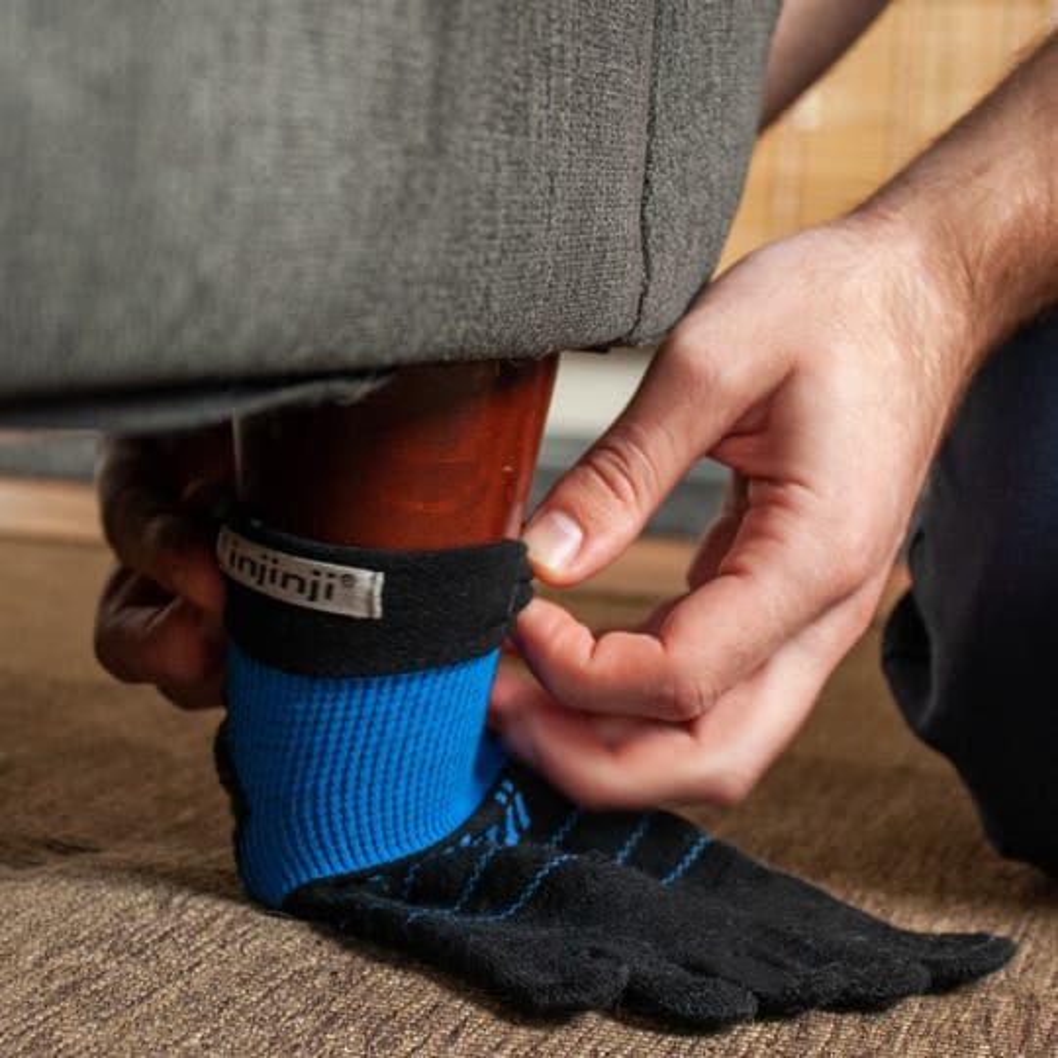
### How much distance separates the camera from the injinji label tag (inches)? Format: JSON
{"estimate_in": 25.5}

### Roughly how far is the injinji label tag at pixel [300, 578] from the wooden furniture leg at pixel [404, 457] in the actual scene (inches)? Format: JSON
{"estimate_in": 1.8}

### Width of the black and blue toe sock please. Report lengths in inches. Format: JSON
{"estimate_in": 4.5}

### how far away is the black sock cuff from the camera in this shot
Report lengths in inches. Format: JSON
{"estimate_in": 25.4}

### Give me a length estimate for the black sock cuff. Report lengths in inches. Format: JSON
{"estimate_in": 3.0}

